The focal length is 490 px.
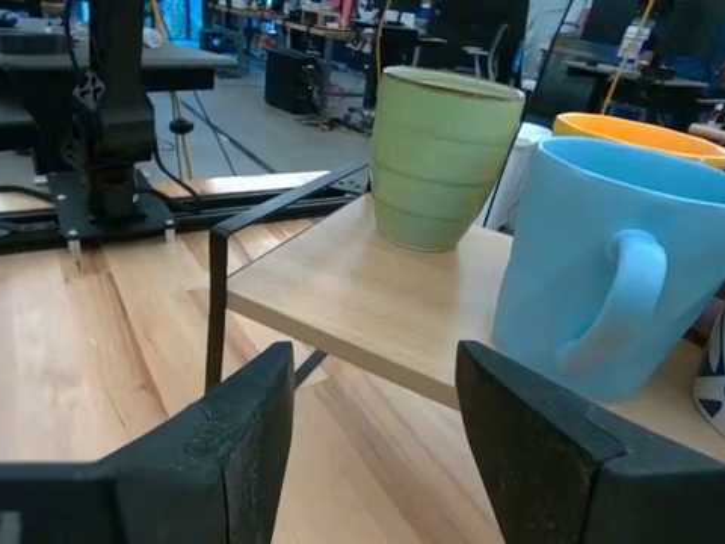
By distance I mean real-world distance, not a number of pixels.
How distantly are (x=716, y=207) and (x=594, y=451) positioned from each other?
0.474 ft

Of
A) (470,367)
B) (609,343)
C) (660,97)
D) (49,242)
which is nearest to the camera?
(470,367)

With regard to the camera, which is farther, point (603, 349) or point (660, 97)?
point (660, 97)

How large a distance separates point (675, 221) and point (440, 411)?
0.279 meters

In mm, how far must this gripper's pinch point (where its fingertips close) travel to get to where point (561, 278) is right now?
117

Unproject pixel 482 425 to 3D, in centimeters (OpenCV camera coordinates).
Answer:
(2.2, 2.9, 9.2)

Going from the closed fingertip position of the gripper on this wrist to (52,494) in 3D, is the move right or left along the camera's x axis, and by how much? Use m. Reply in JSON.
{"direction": "left", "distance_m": 0.026}

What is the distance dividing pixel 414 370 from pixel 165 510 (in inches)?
7.42

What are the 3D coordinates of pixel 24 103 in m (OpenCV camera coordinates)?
(-0.521, -0.260, 0.722)

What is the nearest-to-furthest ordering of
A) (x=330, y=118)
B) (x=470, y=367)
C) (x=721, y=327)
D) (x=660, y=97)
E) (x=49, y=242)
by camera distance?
1. (x=470, y=367)
2. (x=721, y=327)
3. (x=49, y=242)
4. (x=660, y=97)
5. (x=330, y=118)

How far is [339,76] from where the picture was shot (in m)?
5.201

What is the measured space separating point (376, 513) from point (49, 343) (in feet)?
0.996

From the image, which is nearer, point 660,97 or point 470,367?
point 470,367

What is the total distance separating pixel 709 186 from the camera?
0.215 meters

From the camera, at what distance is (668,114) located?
2.632 metres

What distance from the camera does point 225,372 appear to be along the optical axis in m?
0.408

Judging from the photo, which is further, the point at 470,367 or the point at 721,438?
the point at 721,438

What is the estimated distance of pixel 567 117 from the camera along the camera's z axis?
0.974ft

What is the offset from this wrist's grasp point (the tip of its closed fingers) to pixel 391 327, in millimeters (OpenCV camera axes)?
(10, 9, 142)

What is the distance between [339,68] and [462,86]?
527.5 centimetres

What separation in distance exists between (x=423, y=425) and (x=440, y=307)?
6.17 inches

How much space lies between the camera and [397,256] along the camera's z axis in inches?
12.62

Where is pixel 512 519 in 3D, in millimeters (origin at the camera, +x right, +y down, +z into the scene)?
(25, 41, 82)

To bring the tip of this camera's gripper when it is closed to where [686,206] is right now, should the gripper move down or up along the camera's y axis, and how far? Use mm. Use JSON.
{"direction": "up", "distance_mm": 41}

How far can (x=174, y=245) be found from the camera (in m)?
0.578

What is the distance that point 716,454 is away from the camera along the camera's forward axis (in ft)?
0.693

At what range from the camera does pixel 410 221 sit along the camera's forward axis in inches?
12.54
